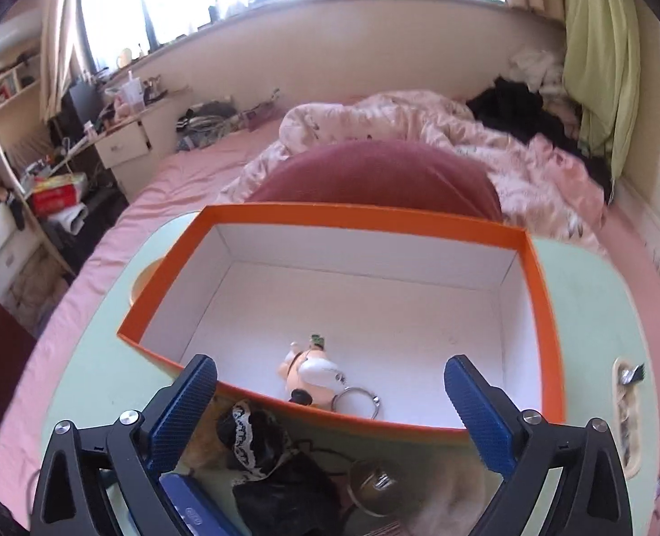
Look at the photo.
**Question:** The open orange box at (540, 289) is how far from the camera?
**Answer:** The camera is 12.8 centimeters from the open orange box at (540, 289).

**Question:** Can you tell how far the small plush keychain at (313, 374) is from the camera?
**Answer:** 15.3 centimeters.

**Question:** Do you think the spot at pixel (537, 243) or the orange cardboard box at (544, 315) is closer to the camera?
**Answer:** The orange cardboard box at (544, 315) is closer to the camera.

